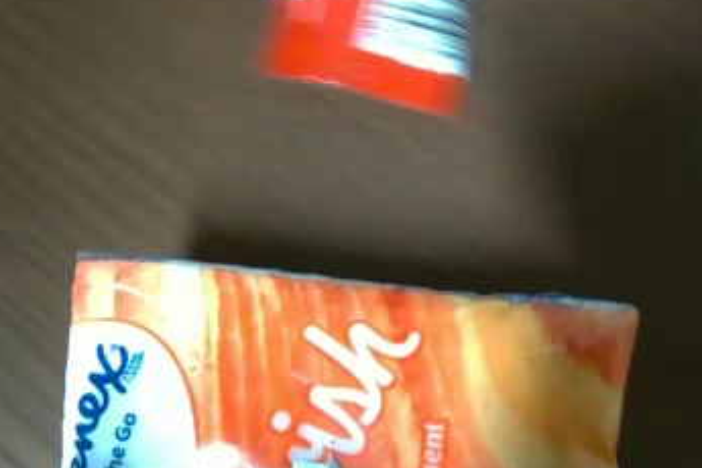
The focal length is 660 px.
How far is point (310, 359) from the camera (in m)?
0.074
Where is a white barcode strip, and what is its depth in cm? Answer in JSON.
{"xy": [412, 31], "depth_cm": 11.7}
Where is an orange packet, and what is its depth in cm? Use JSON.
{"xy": [338, 442], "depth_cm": 7.2}
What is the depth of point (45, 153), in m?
0.126
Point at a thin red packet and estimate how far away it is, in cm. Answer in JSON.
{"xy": [371, 23], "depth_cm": 11.6}
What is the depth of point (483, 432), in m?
0.072
